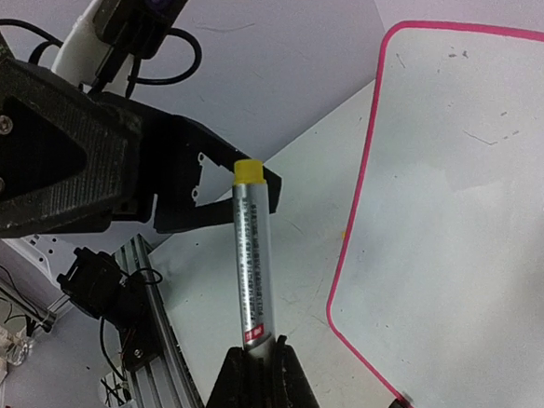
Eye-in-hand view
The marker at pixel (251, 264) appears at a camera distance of nine centimetres.
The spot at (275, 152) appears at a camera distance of seventy centimetres.
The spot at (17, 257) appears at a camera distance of fifty-two centimetres.
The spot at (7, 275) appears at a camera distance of fifty-two centimetres.
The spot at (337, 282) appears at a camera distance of thirty-one centimetres.
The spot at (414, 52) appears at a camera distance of twenty centimetres.
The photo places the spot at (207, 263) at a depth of fifty-three centimetres.
